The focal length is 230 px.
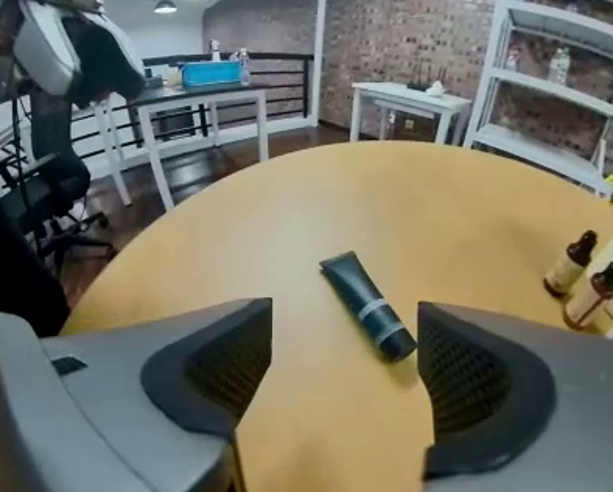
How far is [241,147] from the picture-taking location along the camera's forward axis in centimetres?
244.0

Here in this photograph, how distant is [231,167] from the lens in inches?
81.54

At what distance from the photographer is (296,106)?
2989 mm

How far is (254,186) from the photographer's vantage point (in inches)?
13.87

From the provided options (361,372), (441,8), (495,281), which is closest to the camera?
(361,372)

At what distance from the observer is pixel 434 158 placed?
446 millimetres

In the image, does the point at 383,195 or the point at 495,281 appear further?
the point at 383,195

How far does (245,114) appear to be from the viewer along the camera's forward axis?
2.798m

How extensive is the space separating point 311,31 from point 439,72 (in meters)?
1.986

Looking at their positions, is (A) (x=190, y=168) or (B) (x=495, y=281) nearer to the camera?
(B) (x=495, y=281)

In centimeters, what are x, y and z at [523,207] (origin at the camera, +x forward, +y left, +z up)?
(30.1, -37.1, 4.5)

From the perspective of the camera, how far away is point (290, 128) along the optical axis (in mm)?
2916

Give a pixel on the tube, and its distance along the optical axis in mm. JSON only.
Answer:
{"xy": [371, 307], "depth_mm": 180}

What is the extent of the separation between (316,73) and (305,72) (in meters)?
0.205

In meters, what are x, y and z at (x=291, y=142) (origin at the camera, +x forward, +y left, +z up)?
(2.538, 0.196, 1.177)

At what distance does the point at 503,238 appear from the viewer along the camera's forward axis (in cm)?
25.2

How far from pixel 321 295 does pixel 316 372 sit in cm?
6.7

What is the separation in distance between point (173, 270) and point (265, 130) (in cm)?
152.1
